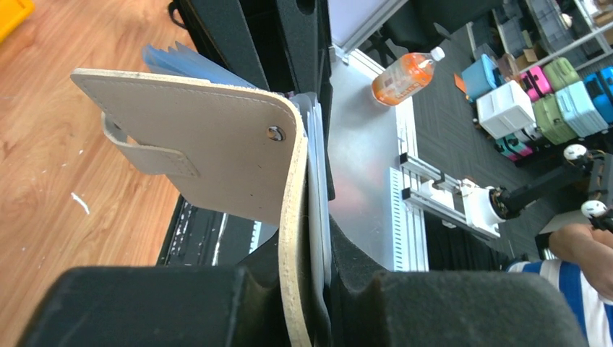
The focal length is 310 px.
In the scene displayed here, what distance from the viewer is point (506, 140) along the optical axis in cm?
380.6

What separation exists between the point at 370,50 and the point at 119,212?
2.458m

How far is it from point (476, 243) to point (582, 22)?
4.355 meters

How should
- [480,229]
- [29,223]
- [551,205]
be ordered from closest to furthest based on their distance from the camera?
[29,223], [480,229], [551,205]

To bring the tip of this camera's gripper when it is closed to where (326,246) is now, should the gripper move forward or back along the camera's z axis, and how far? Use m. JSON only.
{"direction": "back", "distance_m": 0.062}

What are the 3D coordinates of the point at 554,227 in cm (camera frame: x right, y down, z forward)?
(292.2, 60.9, 371.2)

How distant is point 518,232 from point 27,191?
4048 mm

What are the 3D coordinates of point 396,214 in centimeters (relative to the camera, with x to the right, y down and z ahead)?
(20.9, 9.3, 77.1)

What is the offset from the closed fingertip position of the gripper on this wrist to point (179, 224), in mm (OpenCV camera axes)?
(-194, 52, 309)

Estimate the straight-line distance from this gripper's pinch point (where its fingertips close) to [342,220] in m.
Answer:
0.515

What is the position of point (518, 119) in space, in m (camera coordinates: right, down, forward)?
(2.336, -0.646, 3.494)

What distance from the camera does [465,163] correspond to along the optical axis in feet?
10.320

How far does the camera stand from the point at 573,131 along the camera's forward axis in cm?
348.6

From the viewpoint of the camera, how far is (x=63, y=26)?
18.07 inches

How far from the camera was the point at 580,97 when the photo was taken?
3317 millimetres

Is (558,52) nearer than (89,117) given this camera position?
No

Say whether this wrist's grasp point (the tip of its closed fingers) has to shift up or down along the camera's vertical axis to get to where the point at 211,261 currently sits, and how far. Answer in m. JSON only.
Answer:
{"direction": "down", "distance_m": 0.108}

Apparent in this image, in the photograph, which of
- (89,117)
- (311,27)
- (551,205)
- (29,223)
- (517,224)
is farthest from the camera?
(551,205)

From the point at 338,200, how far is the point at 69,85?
19.56 inches

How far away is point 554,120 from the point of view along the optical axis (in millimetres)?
3465

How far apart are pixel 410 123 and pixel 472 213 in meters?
0.326

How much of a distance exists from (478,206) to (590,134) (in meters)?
3.892

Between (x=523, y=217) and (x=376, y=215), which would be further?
(x=523, y=217)

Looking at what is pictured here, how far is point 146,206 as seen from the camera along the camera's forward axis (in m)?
0.440

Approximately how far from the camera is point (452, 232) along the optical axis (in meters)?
0.979

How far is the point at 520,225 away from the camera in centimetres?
347.3

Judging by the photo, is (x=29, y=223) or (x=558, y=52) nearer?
(x=29, y=223)
